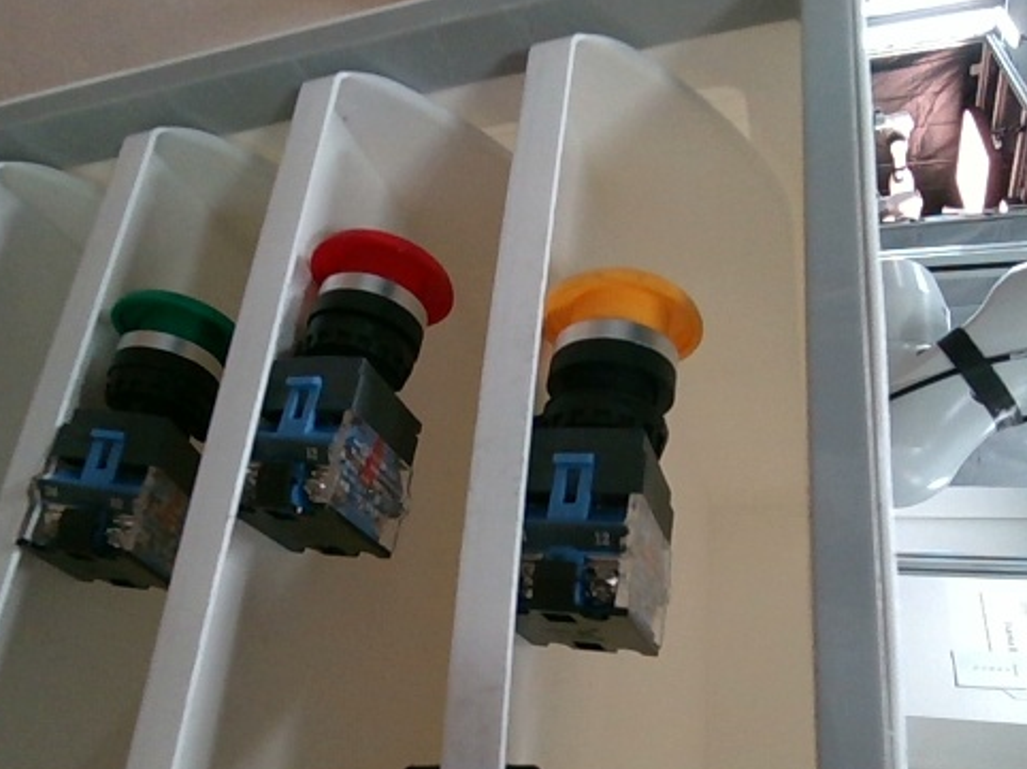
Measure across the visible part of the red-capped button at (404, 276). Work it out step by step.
Physical span ≈ 3.5 cm
Edges: (321, 245), (452, 294)
Span in the image = √((452 - 321)² + (294 - 245)²) = 140 px
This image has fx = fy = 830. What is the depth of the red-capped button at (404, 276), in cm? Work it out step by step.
Distance = focal length · physical span / span in the image = 830 · 3.5 / 140 = 20.8 cm
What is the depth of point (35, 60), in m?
0.31
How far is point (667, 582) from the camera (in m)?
0.17
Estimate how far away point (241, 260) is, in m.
0.27
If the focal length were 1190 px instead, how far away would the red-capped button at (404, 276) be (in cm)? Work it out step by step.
Distance = focal length · physical span / span in the image = 1190 · 3.5 / 140 = 29.8 cm
